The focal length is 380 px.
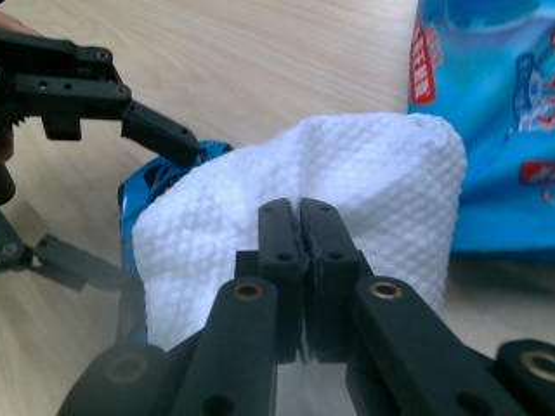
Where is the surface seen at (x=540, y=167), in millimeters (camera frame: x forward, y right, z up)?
(126, 86, 13)

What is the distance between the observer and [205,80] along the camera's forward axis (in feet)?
0.892

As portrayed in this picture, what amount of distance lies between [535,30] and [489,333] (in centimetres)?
10.9

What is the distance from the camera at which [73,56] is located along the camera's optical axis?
172 millimetres

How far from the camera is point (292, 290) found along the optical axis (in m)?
0.066

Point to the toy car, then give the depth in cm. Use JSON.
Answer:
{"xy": [156, 179], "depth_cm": 20.1}

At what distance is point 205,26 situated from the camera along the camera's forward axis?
0.311 m

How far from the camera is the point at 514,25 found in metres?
0.136

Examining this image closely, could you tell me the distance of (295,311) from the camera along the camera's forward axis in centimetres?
6.7

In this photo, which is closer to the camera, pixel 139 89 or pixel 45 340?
pixel 45 340

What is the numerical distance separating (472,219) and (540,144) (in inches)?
1.29

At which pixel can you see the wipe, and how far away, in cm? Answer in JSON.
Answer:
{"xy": [299, 167], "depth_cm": 9.3}

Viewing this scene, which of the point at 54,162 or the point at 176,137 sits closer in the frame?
the point at 176,137

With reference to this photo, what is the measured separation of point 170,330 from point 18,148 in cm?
26.5

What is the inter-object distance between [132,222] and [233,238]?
0.106m

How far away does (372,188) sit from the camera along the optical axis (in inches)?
3.42

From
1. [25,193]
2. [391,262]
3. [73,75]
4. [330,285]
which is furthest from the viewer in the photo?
[25,193]

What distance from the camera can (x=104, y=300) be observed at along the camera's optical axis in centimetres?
19.3

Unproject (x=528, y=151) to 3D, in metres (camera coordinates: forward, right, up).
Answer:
(0.128, 0.083, 0.019)
